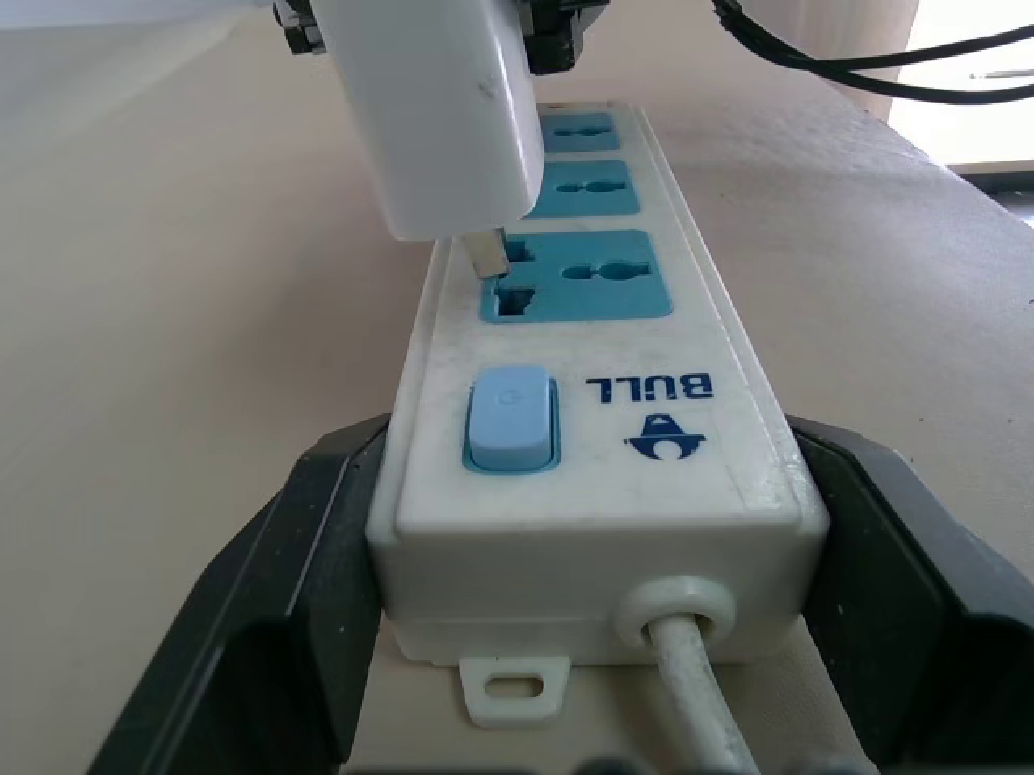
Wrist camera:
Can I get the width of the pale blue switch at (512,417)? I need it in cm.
1.2 centimeters.
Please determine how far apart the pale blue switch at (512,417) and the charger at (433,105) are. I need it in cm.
4.3 centimeters.
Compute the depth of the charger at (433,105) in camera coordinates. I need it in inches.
3.3 inches.
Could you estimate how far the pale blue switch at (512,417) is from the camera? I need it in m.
0.088 meters.
